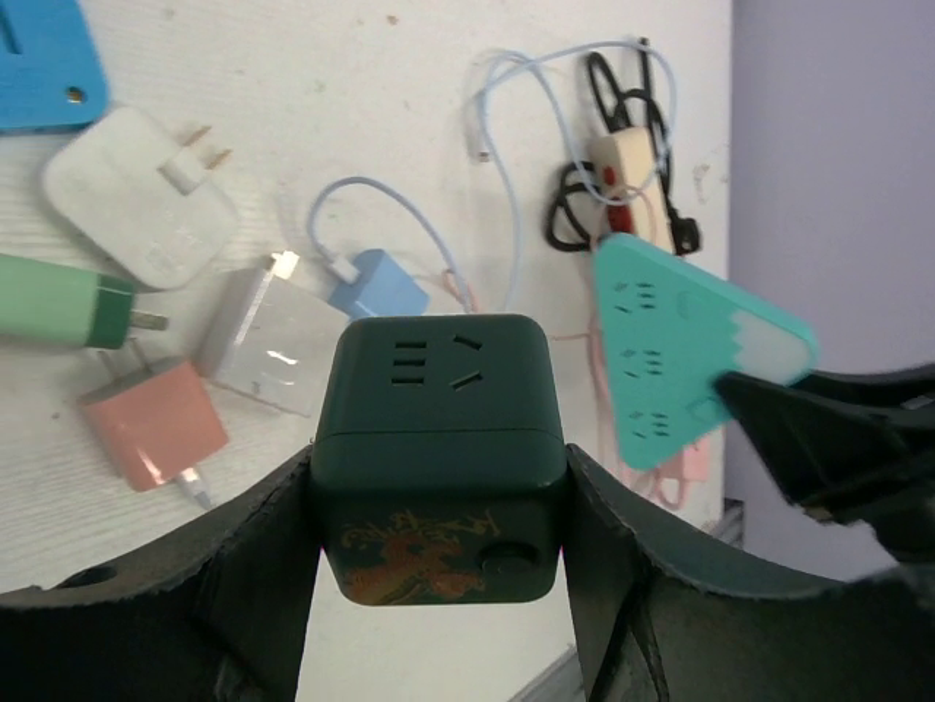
> Say which is nearer to the lens: the teal power strip seen at (680, 328) or the dark green adapter seen at (440, 481).
dark green adapter
> Width of the dark green adapter seen at (440, 481) greater than 25 millimeters? Write 1 for yes and 0 for no.
1
> Tell me how far into the scene the pale green USB plug sits, measured from the camera. Measure in mm. Leave out the unit.
190
> How far is the dark green adapter seen at (440, 481) located from the teal power strip seen at (680, 328) (mm)? Leave out the unit.
252
